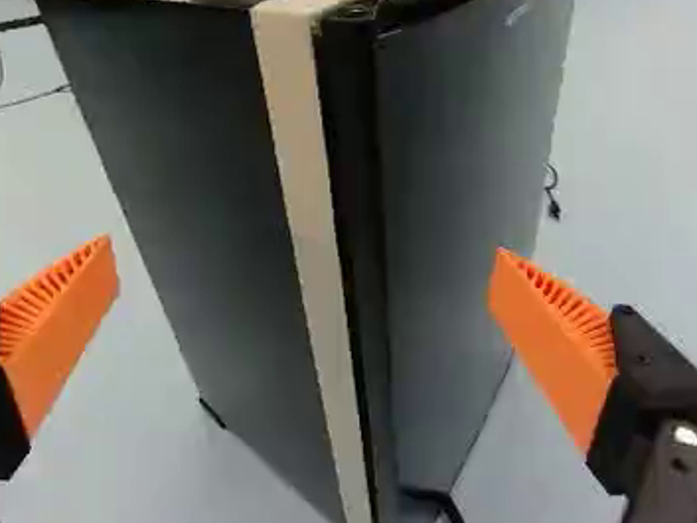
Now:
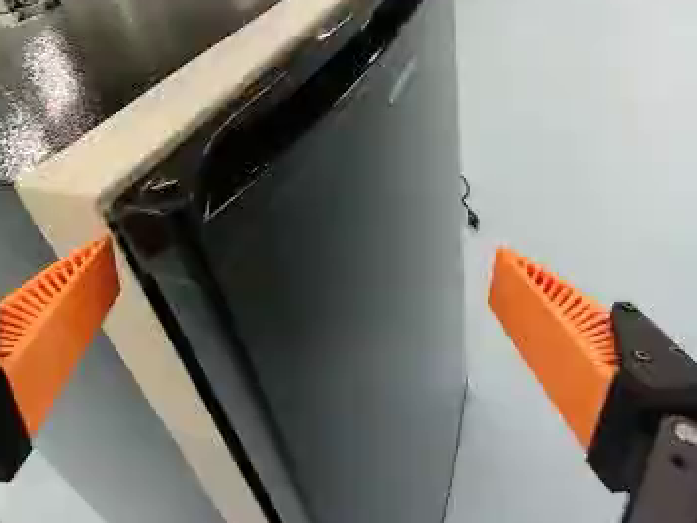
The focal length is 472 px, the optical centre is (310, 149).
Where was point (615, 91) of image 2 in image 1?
out of view
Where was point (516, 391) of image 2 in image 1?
hidden
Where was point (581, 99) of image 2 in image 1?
out of view
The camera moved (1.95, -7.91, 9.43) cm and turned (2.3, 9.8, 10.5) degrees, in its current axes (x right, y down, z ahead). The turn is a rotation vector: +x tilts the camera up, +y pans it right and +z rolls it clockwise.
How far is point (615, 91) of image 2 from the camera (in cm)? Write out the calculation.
In image 1: out of view, so can't triangulate
Depth by eye: about 172.3 cm
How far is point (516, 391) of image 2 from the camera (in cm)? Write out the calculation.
In image 1: hidden, so can't triangulate
Depth by eye: about 85.7 cm
